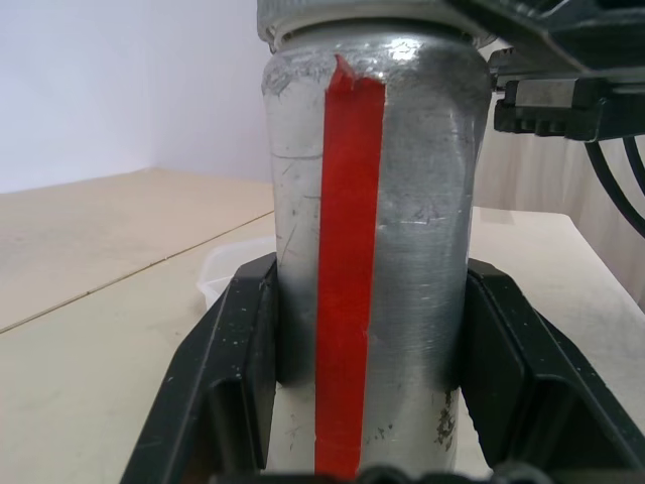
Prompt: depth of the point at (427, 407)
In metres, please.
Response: About 0.078 metres.

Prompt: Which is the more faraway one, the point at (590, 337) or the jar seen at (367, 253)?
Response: The point at (590, 337).

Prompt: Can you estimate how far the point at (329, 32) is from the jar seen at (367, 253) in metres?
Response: About 0.036 metres.

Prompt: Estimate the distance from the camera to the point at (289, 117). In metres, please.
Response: About 0.068 metres.

